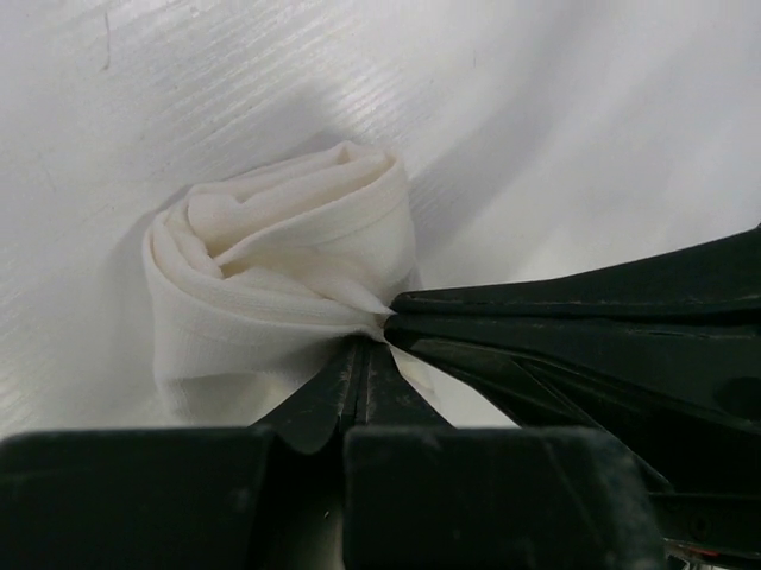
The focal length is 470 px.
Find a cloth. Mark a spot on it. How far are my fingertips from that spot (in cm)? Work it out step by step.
Where the fingertips would meet: at (365, 342), depth ≈ 14.9 cm
Cloth: at (281, 260), depth ≈ 11.9 cm
Forward = object depth - fingertip depth = 11.9 - 14.9 = -3.0 cm
Right of the fingertips ≈ -2.0 cm
Down from the fingertips ≈ -2.4 cm
Total distance = √(forward² + right² + down²) = √((-3.0)² + (-2.0)² + (-2.4)²) = 4.3 cm
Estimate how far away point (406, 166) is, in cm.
16.5
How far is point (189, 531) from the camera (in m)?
0.030
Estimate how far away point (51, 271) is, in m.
0.114
